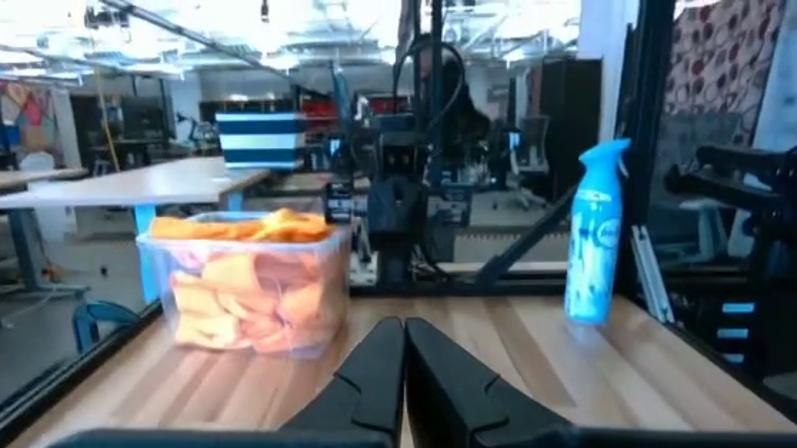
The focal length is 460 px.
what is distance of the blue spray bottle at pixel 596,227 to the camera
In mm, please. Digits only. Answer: 598
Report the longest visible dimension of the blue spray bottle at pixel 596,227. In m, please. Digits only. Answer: 0.244
